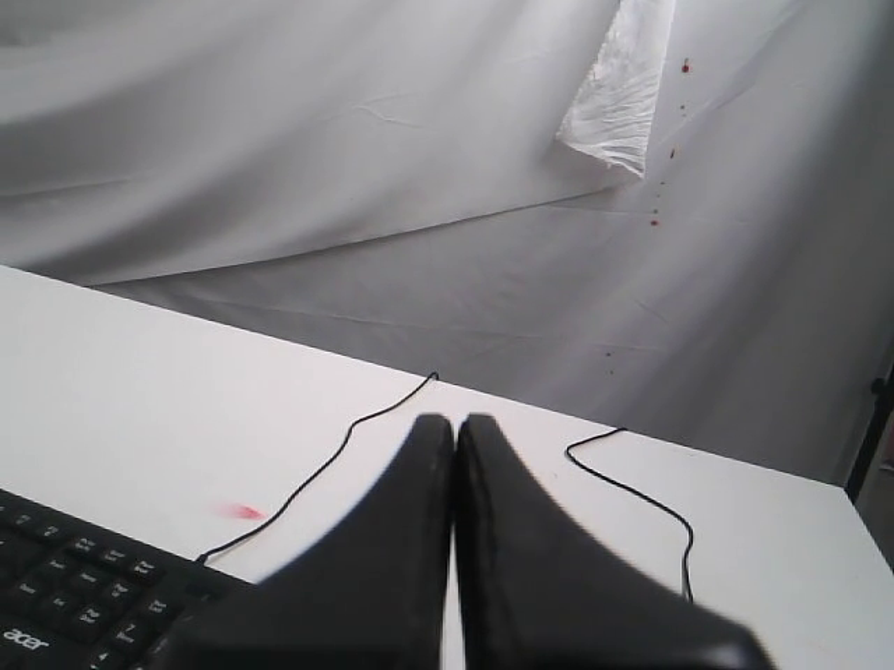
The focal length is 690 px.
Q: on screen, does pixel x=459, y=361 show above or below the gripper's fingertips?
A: above
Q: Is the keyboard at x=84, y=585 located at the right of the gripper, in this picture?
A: nope
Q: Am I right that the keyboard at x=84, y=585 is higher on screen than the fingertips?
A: nope
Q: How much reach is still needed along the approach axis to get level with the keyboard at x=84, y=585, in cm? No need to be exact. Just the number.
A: 18
